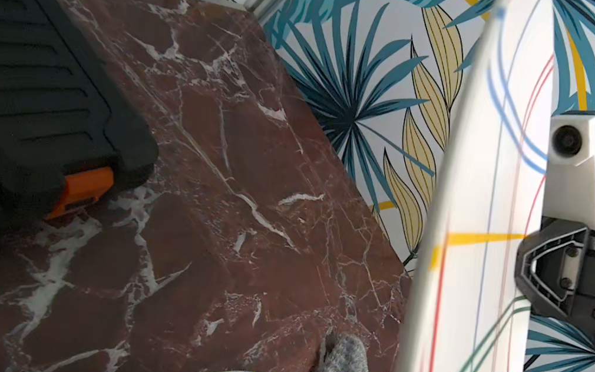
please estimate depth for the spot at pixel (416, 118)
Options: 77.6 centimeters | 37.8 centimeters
77.6 centimeters
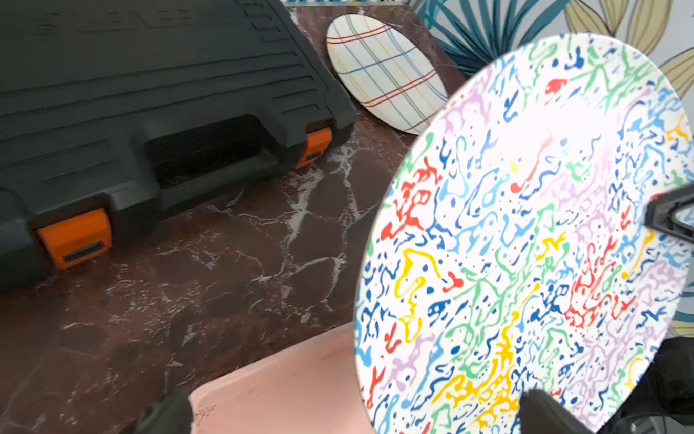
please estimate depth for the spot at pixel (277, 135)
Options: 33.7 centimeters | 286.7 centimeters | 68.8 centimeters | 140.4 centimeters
33.7 centimeters
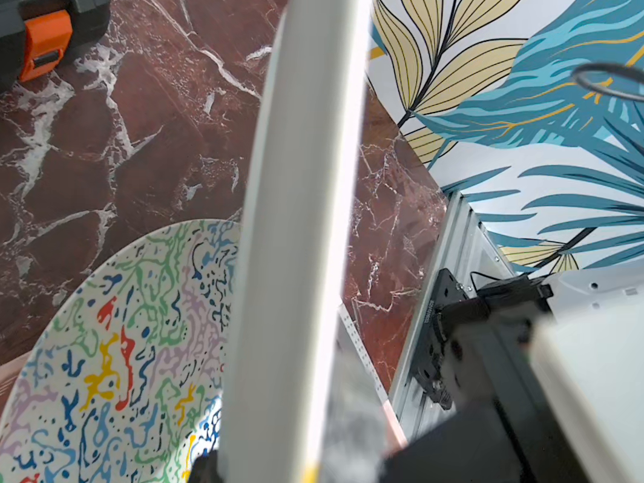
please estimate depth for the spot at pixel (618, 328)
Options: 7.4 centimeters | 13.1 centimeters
7.4 centimeters
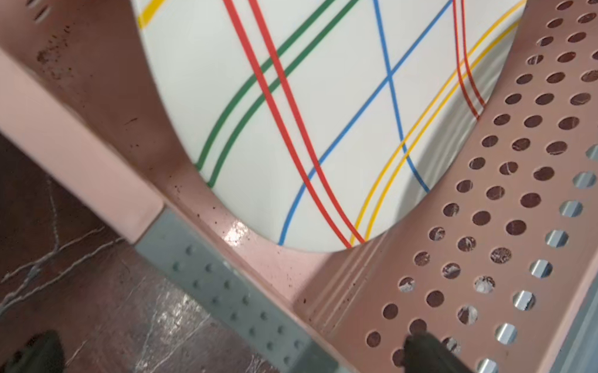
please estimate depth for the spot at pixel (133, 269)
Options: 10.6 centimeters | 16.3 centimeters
16.3 centimeters
